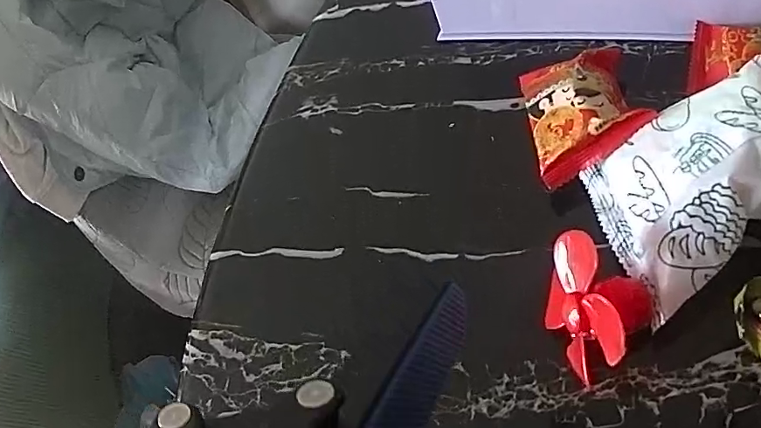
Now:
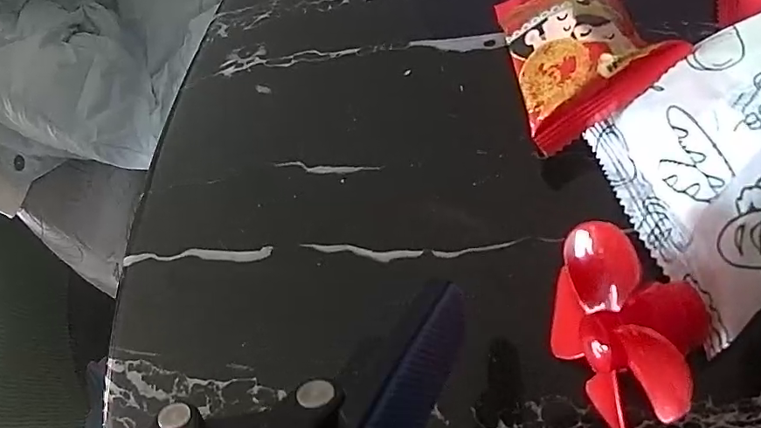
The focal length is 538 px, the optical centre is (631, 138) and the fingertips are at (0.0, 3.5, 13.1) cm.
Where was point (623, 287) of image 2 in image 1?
[588, 278]
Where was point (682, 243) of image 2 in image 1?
[640, 252]
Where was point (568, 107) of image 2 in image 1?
[567, 155]
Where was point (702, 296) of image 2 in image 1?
[649, 288]
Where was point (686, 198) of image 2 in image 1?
[641, 220]
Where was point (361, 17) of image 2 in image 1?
[415, 79]
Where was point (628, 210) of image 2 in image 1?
[605, 229]
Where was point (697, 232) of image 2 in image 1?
[647, 243]
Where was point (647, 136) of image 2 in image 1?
[621, 177]
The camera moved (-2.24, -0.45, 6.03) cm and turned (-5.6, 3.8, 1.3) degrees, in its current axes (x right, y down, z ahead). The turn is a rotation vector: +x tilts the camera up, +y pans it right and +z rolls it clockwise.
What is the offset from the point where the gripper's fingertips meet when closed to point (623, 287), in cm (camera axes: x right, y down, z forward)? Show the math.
Match in image 1: (588, 278)
Lens distortion: small
Without the rotation = (588, 278) rotated by (5.6, -3.8, -1.3) degrees = (556, 225)
Shift in x = 556 - 623 = -67 px
Pixels from centre = 556 - 631 = -75 px
Depth = (focal length * move right - pixels from centre * move ahead) / shift = (538 * (-2.24) - (-75) * 6.03) / (-67) = (-1205.12 - (-452.25)) / (-67) = -752.87 / (-67) = 11.2 cm
Right of the camera = (x - centre x) * depth / focal length = (623 - 631) * 11.2 / 538 = -0.2 cm
Down from the camera = (y - centre y) * depth / focal length = (287 - 138) * 11.2 / 538 = 3.1 cm
From the fingertips = (right, down, depth) - fingertips = (-0.2, 3.1, 11.2) - (0.0, 3.5, 13.1) = (-0.2, -0.4, -1.9) cm
Between the fingers? yes
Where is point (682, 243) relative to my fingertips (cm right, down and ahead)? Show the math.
Match in image 1: (640, 252)
Lens distortion: small
Without the rotation = (640, 252) rotated by (5.6, -3.8, -1.3) degrees = (606, 198)
Shift in x = 606 - 682 = -76 px
Pixels from centre = 606 - 631 = -25 px
Depth = (focal length * move right - pixels from centre * move ahead) / shift = (538 * (-2.24) - (-25) * 6.03) / (-76) = (-1205.12 - (-150.75)) / (-76) = -1054.37 / (-76) = 13.9 cm
Right of the camera = (x - centre x) * depth / focal length = (682 - 631) * 13.9 / 538 = 1.3 cm
Down from the camera = (y - centre y) * depth / focal length = (243 - 138) * 13.9 / 538 = 2.7 cm
From the fingertips = (right, down, depth) - fingertips = (1.3, 2.7, 13.9) - (0.0, 3.5, 13.1) = (1.3, -0.8, 0.8) cm
Between the fingers? maybe
